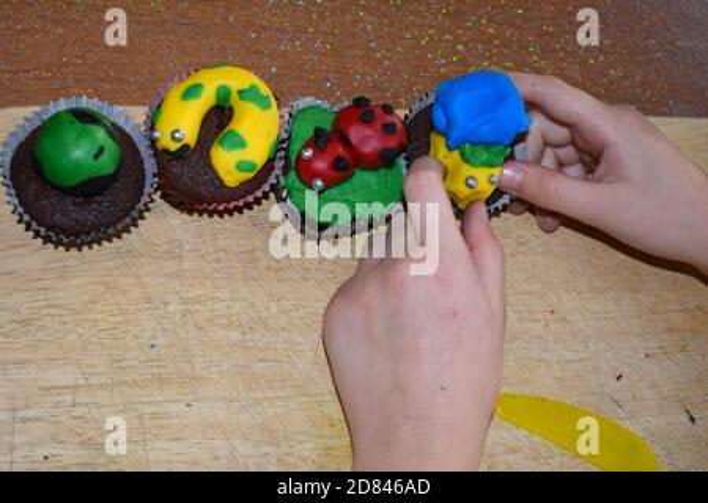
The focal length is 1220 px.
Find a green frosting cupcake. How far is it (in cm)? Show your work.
Location: (346, 190)
Opposite edges: (290, 139), (390, 211)
Size in pixels = sqrt((390 - 290)^2 + (211 - 139)^2) = 123 px
True size: about 5.7 cm
Depth = focal length * true size / size in pixels = 1220 * 5.7 / 123 = 56.5 cm
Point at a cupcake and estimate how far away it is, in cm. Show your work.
Location: (216, 140)
Opposite edges: (208, 214), (222, 65)
Size in pixels = sqrt((222 - 208)^2 + (214 - 65)^2) = 150 px
True size: about 6.7 cm
Depth = focal length * true size / size in pixels = 1220 * 6.7 / 150 = 54.5 cm
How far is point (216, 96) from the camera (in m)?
0.541
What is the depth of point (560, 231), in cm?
59.6
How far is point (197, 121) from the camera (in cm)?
53.7
